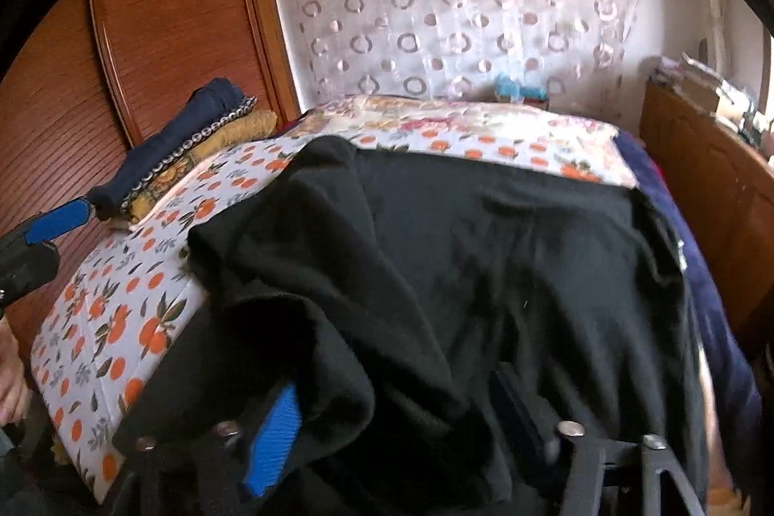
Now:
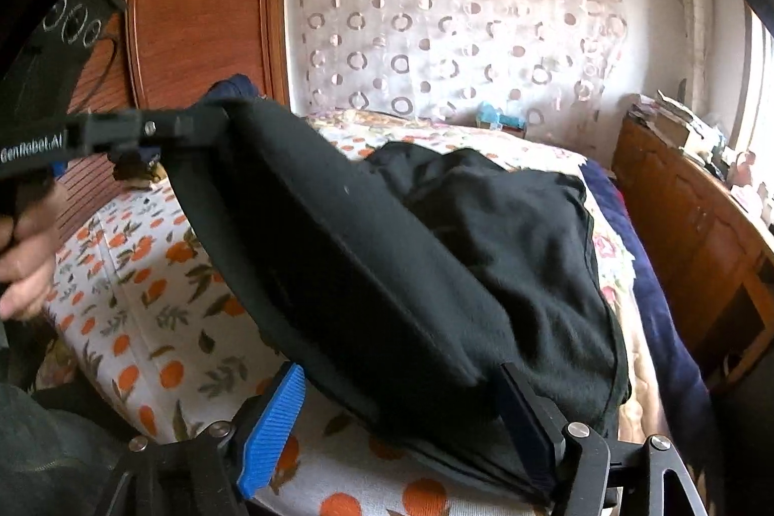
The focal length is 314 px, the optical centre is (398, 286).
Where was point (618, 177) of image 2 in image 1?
[648, 145]
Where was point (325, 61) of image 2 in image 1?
[328, 48]
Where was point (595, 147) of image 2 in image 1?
[621, 115]
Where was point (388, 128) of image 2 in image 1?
[403, 111]
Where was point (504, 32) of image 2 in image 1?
[512, 0]
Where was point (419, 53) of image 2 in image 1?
[426, 29]
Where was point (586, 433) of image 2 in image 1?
on the gripper
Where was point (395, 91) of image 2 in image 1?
[405, 71]
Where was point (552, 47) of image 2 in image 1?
[565, 12]
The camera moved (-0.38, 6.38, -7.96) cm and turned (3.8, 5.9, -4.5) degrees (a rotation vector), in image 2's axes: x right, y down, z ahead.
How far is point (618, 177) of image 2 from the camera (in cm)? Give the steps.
Match in image 1: (648, 145)
Lens distortion: too large to triangulate
Estimated depth ≈ 152.7 cm
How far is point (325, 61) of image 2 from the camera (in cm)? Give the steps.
Match in image 1: (328, 48)
Lens distortion: too large to triangulate
Estimated depth ≈ 168.0 cm
